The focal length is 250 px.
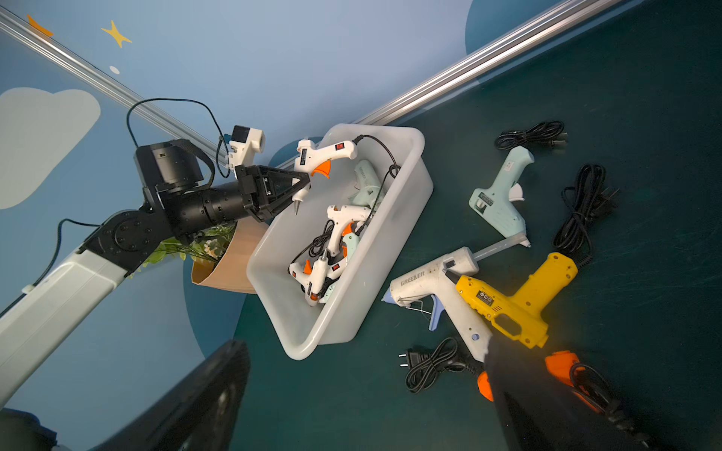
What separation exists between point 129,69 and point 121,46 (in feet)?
0.20

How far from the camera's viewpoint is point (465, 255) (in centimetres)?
37.4

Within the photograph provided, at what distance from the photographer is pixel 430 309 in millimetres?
407

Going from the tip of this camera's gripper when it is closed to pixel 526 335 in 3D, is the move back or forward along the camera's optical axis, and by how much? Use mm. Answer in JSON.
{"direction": "forward", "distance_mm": 208}

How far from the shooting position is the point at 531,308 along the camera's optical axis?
1.021 ft

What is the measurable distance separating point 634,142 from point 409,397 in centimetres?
44.9

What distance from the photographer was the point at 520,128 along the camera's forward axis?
44.6cm

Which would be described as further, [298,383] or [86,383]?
[86,383]

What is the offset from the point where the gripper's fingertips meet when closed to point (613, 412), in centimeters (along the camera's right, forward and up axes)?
(23.7, 14.3, -12.5)

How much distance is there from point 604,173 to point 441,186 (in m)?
0.23

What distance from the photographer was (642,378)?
9.76 inches

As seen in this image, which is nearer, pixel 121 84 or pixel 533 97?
pixel 533 97

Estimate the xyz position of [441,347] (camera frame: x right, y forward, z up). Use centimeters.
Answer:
(11.6, 36.3, -17.9)

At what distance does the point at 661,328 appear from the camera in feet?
0.83

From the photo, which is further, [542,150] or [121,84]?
[121,84]

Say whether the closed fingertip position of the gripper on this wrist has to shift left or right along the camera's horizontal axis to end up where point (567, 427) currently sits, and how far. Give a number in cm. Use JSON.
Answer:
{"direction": "right", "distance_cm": 5.0}

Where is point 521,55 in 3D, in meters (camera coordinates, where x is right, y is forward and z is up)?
(0.313, 0.492, 0.287)

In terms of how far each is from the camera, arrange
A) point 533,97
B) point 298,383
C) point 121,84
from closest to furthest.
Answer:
point 533,97 < point 298,383 < point 121,84

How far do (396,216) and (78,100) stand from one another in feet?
2.69

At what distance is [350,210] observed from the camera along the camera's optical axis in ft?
1.85

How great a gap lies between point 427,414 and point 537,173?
0.37 m

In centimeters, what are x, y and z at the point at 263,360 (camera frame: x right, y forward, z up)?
(-23.2, 60.2, -32.8)

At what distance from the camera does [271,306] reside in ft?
1.52

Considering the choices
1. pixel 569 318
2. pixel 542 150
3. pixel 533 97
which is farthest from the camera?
pixel 533 97

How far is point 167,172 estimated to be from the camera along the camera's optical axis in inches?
13.60

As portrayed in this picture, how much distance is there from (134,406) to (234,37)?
825mm

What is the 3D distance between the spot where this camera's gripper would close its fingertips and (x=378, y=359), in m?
0.38
